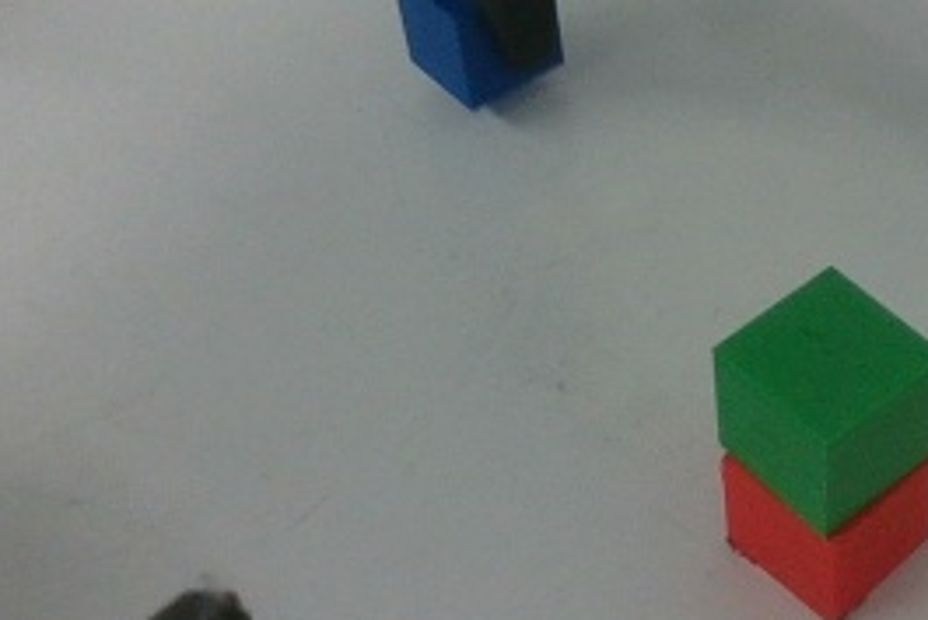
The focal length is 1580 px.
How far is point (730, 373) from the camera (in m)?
0.476
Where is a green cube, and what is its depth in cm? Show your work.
Pixel: (824, 369)
Edge pixels: (754, 320), (905, 471)
Size in pixels = sqrt((905 - 754)**2 + (471 - 320)**2) = 214 px
Real size ~ 6.7 cm
Distance from the camera = focal length * real size / size in pixels = 1580 * 6.7 / 214 = 49.5 cm
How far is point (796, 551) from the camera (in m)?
0.513
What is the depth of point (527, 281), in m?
0.630
